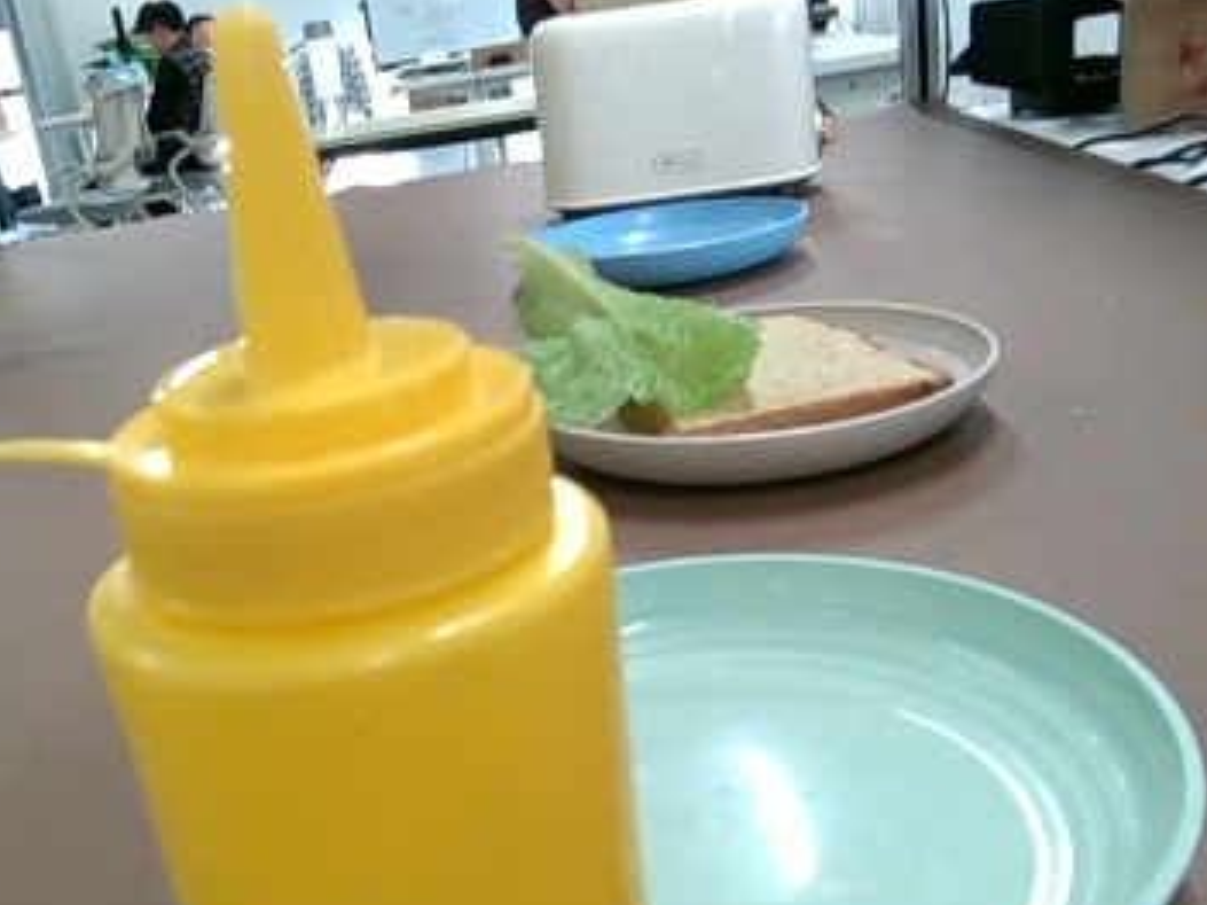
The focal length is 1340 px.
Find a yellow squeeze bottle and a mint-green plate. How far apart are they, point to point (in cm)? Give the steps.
Yellow squeeze bottle: at (349, 621), depth ~ 10.0 cm
Mint-green plate: at (923, 793), depth ~ 29.1 cm
Difference across the image ~ 11.3 cm
Depth difference = 29.1 - 10.0 = 19.1 cm
Straight-line distance = sqrt(difference across the image**2 + depth difference**2) = sqrt(11.3**2 + 19.1**2) = 22.2 cm
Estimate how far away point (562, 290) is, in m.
0.602
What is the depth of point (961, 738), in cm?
30.6
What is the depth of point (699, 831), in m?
0.292
